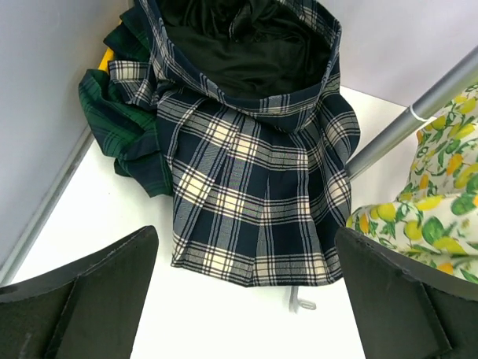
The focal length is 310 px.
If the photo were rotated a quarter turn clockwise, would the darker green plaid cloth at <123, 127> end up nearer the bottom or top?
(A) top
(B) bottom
(A)
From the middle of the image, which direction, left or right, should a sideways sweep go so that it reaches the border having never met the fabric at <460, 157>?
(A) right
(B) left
(B)
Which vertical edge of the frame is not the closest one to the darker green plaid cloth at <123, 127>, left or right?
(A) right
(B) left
(A)
